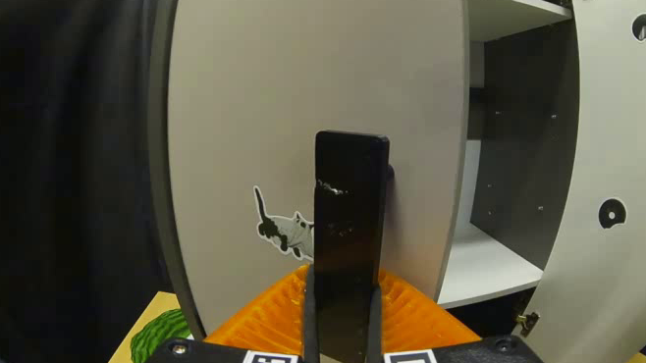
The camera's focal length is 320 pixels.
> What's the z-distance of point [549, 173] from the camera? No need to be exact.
39 cm.
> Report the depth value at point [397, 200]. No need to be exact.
17 cm.
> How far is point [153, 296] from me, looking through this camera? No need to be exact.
73 cm.
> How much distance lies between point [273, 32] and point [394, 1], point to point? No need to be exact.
8 cm.
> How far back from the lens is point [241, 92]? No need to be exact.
21 cm.
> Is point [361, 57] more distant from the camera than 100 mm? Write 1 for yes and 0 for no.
1
